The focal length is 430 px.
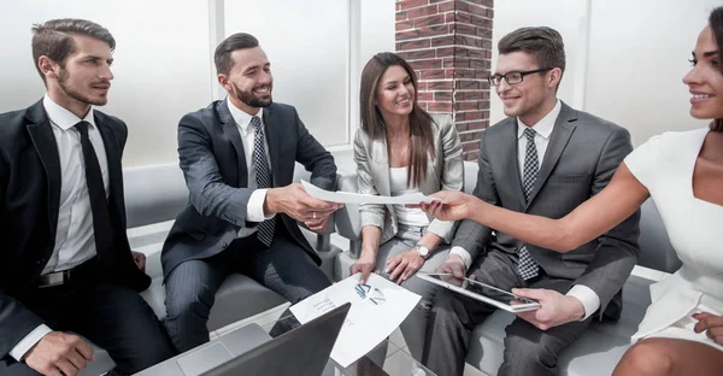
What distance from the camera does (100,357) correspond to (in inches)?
57.2

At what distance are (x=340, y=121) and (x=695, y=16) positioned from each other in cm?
290

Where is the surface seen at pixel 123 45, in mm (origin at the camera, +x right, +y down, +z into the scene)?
(-1564, -939, 2832)

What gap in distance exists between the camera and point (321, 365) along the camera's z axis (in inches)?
30.0

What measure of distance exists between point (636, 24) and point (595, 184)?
2475 mm

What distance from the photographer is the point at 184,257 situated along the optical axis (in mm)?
1818

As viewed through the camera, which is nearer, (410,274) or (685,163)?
(685,163)

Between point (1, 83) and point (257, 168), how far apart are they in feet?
5.57

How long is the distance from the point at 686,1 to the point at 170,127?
3.76 meters

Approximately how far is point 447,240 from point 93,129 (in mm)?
1550

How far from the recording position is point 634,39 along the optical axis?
330 cm

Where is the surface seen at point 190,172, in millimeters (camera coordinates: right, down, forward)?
(-728, -64, 1839)

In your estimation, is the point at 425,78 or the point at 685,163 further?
the point at 425,78

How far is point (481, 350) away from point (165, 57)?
280cm

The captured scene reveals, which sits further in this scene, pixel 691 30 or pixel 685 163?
pixel 691 30

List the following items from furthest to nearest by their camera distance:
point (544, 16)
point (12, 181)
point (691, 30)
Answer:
point (544, 16), point (691, 30), point (12, 181)

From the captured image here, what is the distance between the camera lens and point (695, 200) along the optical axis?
1.16 m

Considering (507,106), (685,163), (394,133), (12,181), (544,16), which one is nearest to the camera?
(685,163)

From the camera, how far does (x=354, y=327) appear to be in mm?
1225

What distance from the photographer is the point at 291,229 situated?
207 centimetres

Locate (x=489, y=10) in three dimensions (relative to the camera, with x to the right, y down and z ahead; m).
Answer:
(1.17, -1.62, 3.93)

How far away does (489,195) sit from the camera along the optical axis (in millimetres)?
1806

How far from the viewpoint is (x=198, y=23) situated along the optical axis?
3.18 m
